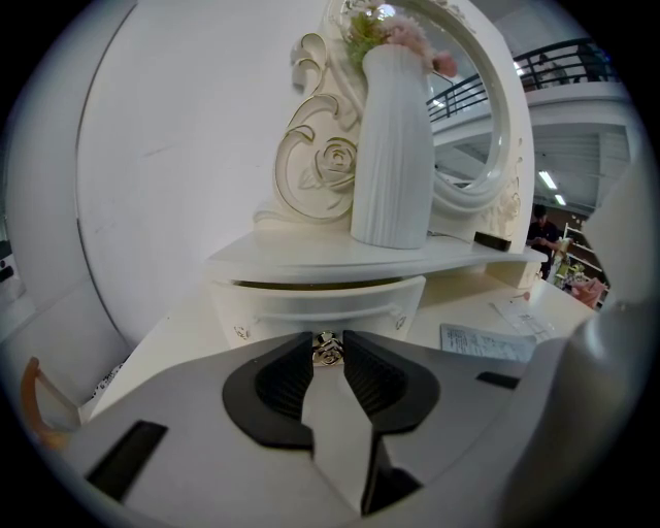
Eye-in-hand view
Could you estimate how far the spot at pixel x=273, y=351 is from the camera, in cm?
Around 7.3 cm.
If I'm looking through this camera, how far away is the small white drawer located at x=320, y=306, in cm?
It's about 10.0 cm away.
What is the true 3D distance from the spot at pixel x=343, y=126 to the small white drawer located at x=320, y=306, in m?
Somewhere around 0.231 m.
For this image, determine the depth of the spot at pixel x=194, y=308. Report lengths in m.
About 0.171 m.
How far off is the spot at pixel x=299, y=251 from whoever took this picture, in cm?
About 12.9 cm from the camera.
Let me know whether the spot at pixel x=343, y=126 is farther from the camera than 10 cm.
yes
